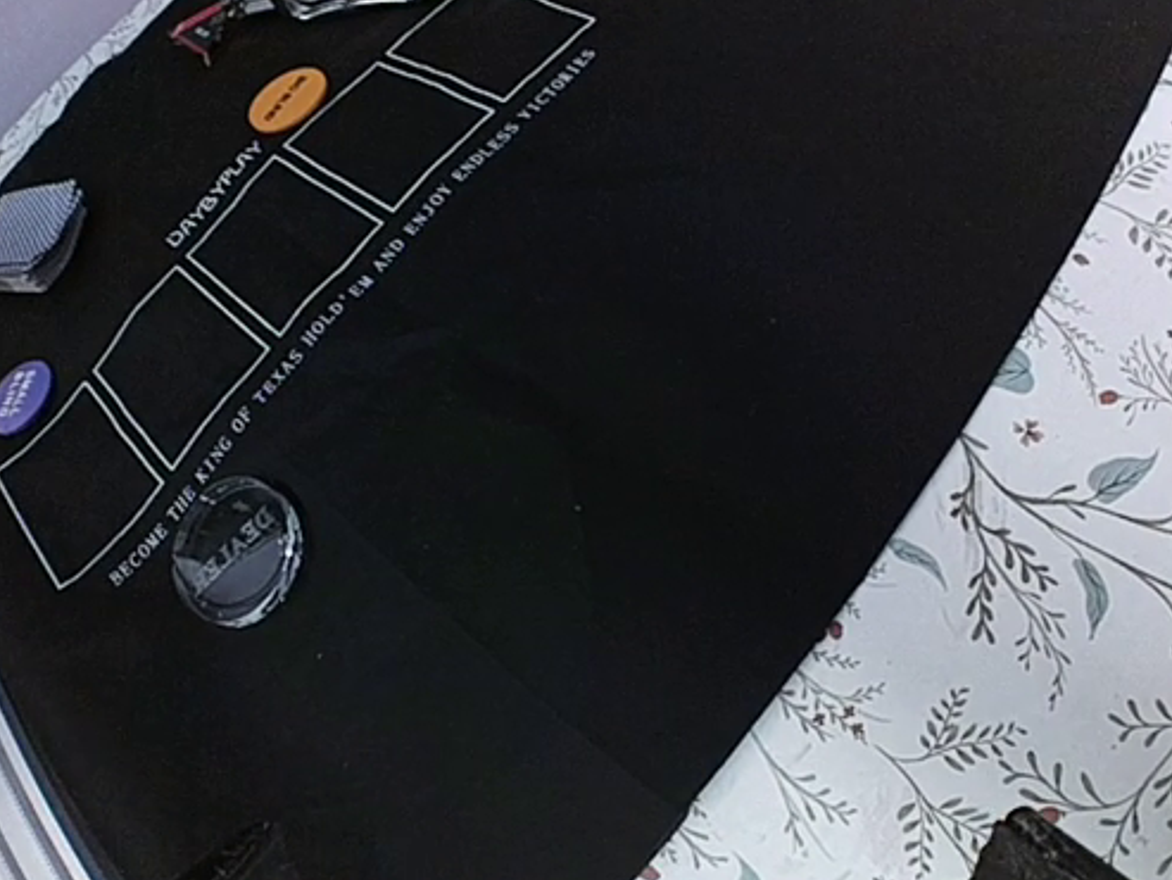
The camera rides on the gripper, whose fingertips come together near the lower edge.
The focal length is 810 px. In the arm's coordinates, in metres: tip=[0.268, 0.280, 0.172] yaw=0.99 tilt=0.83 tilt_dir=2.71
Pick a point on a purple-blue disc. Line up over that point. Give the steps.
Purple-blue disc: at (20, 398)
Where the gripper would land: (723, 808)
Error right in the picture ≈ -0.355 m
Error up in the picture ≈ 0.180 m
Picture right, in the arm's axes = (cos(yaw), sin(yaw)) = (cos(0.99), sin(0.99)) = (0.549, 0.836)
Picture up, in the arm's axes = (-sin(yaw), cos(yaw)) = (-0.836, 0.549)
Move = error right × picture right + error up × picture up = -0.355 × (0.549, 0.836) + 0.180 × (-0.836, 0.549) = (-0.345, -0.198) m
New position = tip + move = (0.268, 0.280) + (-0.345, -0.198) = (-0.077, 0.082) m
Length of the move = √((-0.345)² + (-0.198)²) = 0.398 m
Lined up before moving (within 0.02 m)? 0.398 ≥ 0.02, so no
